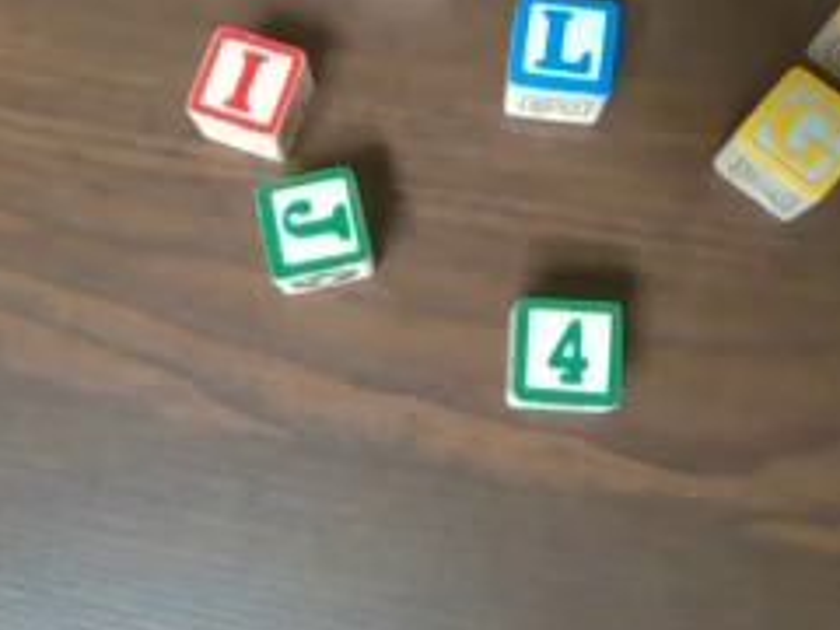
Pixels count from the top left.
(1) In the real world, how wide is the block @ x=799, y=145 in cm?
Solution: Probably around 3.8 centimeters.
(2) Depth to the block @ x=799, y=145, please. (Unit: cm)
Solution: That's 32.6 centimeters.
